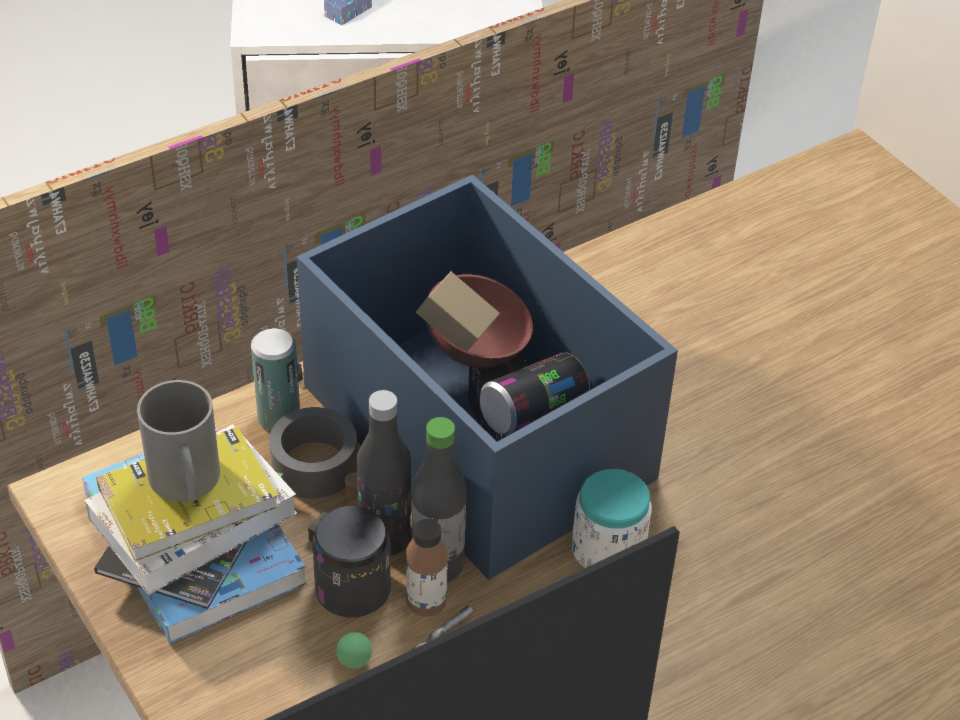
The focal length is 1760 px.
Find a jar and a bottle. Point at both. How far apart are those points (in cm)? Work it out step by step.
Jar: pixel (610, 515), depth: about 195.9 cm
Bottle: pixel (386, 471), depth: about 193.5 cm
Difference in the image plane: about 25.3 cm
Depth difference = 195.9 - 193.5 = 2.4 cm
Distance = sqrt(difference in the image plane^2 + depth difference^2) = sqrt(25.3^2 + 2.4^2) = 25.4 cm
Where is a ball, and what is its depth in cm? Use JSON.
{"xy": [354, 650], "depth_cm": 190.0}
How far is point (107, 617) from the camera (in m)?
1.964
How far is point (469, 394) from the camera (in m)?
2.196
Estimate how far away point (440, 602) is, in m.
1.970
